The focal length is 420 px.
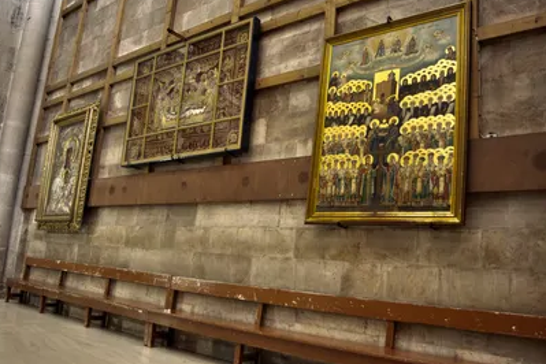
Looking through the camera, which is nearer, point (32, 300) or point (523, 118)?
point (523, 118)

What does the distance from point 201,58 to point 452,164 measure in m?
3.62

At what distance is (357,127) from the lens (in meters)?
4.02

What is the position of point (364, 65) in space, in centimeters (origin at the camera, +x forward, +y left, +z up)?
(417, -88, 112)

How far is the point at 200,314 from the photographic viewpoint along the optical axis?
471cm

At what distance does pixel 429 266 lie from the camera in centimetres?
342

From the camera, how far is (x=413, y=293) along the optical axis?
3433 millimetres

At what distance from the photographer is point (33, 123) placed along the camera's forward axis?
8.92m

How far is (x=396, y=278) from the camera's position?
11.6 ft

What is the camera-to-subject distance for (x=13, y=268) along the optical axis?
8.15m

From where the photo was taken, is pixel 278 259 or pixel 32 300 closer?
pixel 278 259

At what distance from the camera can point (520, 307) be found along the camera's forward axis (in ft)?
9.80

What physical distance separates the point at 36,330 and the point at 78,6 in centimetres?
690

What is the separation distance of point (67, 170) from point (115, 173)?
4.01 feet

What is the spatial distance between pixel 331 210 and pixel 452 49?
5.62 feet

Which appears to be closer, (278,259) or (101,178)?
(278,259)

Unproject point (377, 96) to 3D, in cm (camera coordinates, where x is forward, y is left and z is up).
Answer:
(399, -96, 79)

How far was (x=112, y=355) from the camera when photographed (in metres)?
3.92

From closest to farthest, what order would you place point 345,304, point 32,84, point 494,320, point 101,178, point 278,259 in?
1. point 494,320
2. point 345,304
3. point 278,259
4. point 101,178
5. point 32,84

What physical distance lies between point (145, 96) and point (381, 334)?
4.75 m

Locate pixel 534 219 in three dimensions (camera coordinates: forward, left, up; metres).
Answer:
(3.10, -1.91, -0.28)

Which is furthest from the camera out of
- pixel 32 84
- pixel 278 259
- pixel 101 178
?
pixel 32 84

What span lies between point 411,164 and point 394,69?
38.0 inches
